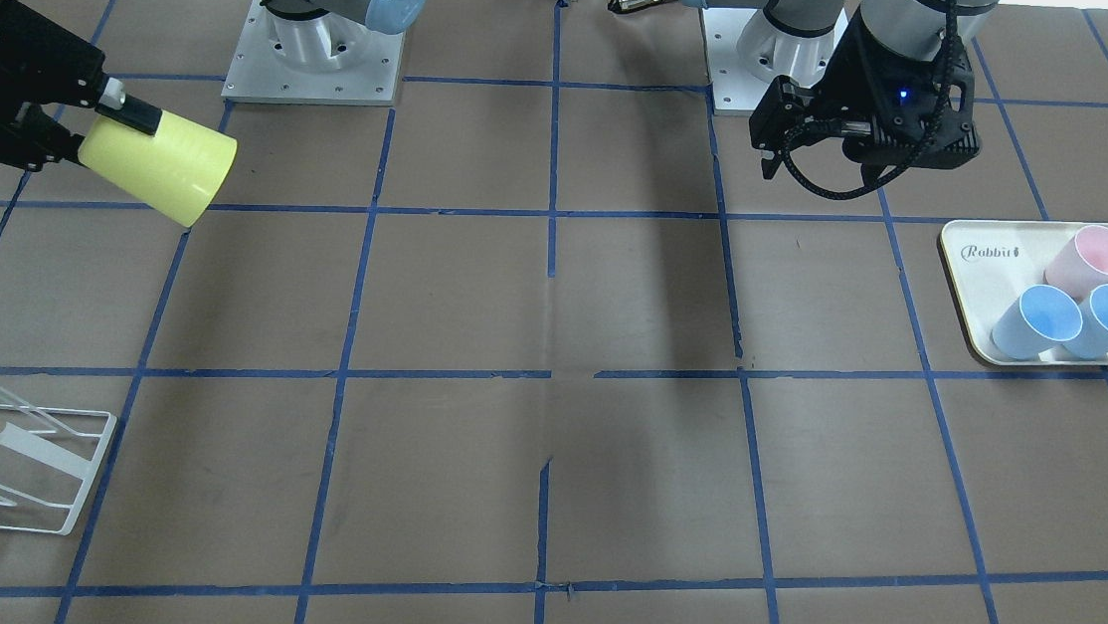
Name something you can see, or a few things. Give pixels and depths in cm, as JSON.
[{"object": "white wire cup rack", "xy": [29, 472], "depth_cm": 75.8}, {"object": "pink plastic cup", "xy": [1095, 257], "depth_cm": 92.2}, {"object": "cream rabbit tray", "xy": [990, 264], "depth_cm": 95.4}]
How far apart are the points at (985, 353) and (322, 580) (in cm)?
83.1
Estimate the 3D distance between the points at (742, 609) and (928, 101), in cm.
55.3
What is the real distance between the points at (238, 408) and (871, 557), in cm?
74.4
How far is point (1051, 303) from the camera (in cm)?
86.4
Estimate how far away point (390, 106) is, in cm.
105.1
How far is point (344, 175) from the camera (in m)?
0.988
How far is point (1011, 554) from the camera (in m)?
0.771
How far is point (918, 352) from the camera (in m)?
0.892
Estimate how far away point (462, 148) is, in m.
1.020
